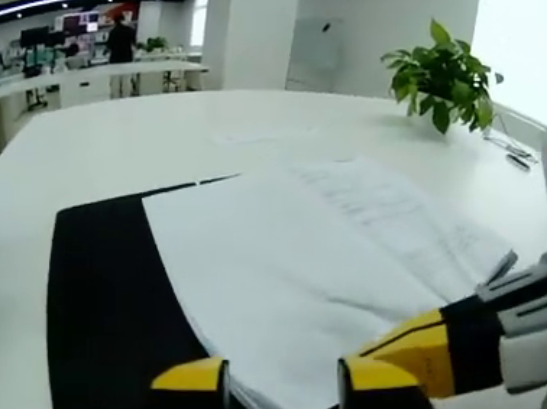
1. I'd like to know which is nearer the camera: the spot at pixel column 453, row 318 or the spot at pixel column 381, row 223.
the spot at pixel column 453, row 318
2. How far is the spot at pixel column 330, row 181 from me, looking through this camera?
~40.8cm
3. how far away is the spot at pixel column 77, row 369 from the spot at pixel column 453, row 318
~21.7cm
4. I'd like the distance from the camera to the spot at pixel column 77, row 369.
~14.7cm
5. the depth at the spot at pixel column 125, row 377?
~15.1cm
